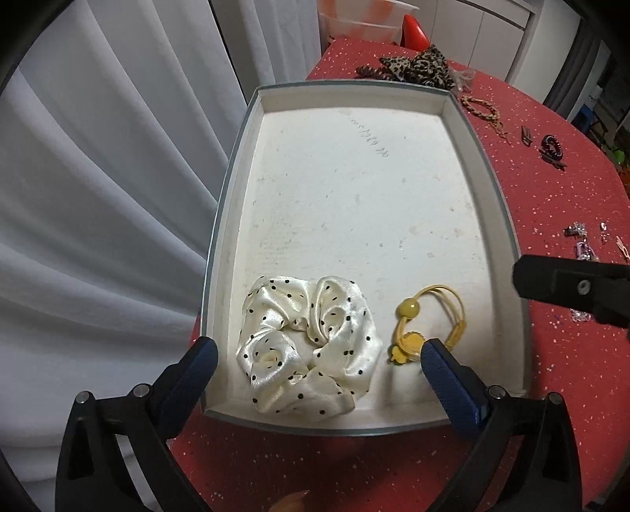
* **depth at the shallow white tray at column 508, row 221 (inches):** 5.5
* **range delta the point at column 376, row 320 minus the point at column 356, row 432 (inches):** 1.8
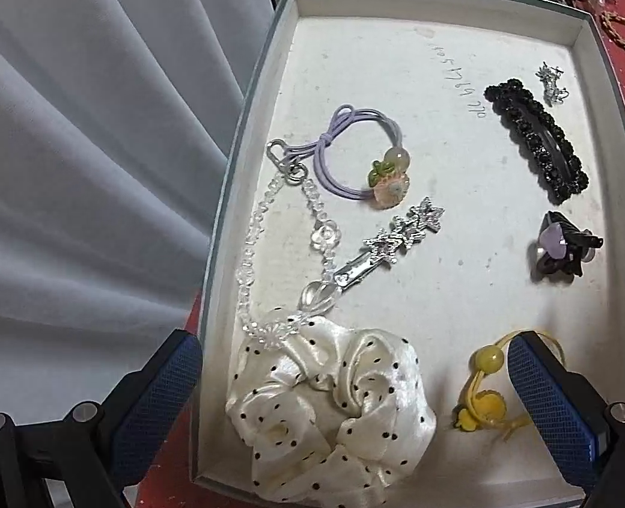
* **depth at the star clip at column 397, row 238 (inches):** 7.0
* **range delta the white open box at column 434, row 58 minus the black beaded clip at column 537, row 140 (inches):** 1.1
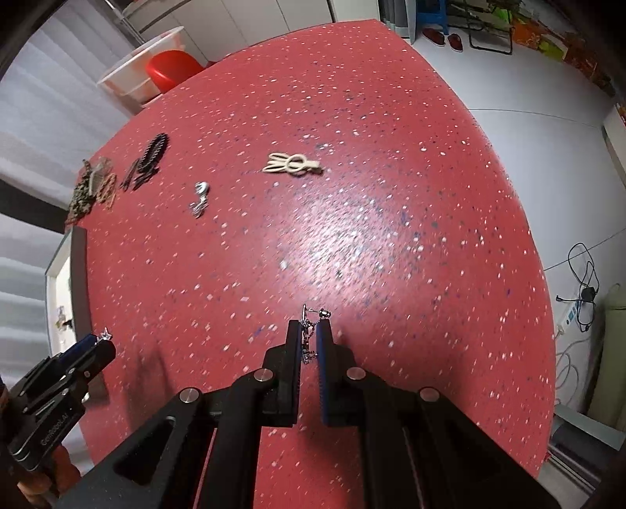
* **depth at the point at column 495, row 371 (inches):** 5.1
